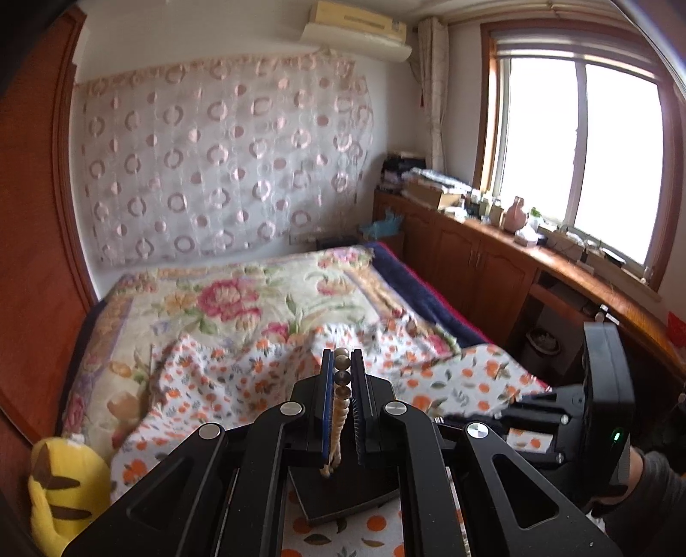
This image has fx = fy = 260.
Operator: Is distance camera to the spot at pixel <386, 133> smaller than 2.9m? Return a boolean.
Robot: True
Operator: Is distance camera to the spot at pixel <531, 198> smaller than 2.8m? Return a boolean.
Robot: True
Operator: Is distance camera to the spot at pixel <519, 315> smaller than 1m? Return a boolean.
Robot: False
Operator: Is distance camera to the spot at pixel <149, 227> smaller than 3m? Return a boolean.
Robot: True
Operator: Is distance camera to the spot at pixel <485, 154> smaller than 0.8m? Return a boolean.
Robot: False
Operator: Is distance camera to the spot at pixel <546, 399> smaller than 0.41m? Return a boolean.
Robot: True
